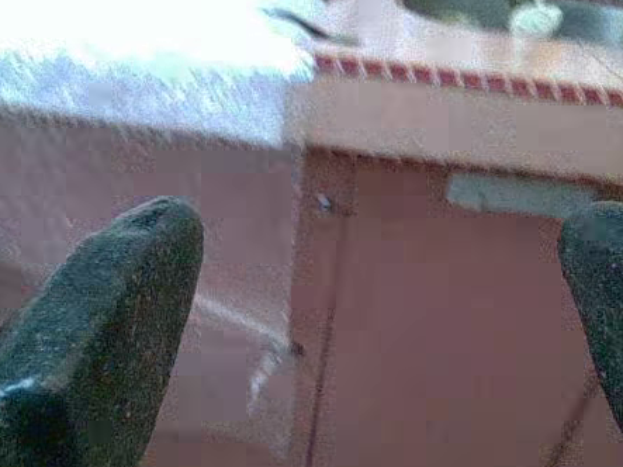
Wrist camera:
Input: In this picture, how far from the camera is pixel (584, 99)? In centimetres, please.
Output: Around 42.8 cm
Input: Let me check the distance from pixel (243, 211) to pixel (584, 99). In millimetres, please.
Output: Around 292 mm
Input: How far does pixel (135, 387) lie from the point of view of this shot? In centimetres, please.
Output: Around 7.5 cm
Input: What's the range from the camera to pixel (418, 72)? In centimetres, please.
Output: Around 43.2 cm
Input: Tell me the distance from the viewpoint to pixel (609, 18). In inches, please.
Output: Around 32.1 in
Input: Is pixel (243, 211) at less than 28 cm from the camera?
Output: No
